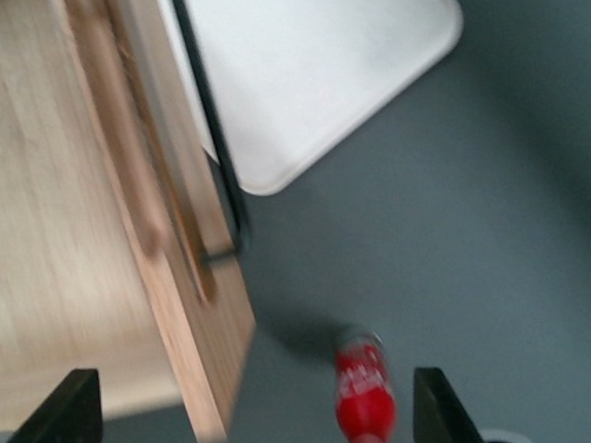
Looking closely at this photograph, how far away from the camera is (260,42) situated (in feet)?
1.642

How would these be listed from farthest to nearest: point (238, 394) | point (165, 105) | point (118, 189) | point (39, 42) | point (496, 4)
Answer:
point (238, 394) → point (496, 4) → point (39, 42) → point (165, 105) → point (118, 189)

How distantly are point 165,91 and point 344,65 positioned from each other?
0.826 feet

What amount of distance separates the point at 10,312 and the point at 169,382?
0.134 meters

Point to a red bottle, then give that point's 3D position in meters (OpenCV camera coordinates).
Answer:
[363, 418], at (0.055, 0.160, 0.441)

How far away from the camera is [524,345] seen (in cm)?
56.0

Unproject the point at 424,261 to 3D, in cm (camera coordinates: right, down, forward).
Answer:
(13.1, 4.0, 54.5)

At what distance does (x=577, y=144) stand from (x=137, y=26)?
427 mm

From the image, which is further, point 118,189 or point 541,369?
point 541,369

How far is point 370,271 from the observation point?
1.809 ft

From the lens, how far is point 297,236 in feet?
1.796

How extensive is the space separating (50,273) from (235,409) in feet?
1.087

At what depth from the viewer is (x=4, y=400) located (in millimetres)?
326

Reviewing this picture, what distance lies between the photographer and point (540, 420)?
0.579 meters

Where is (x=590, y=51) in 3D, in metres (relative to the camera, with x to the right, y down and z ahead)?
(0.272, -0.157, 0.485)

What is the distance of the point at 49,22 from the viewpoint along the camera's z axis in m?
0.305

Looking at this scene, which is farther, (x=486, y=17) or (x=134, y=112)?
(x=486, y=17)

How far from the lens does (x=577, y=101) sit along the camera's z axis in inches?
19.54
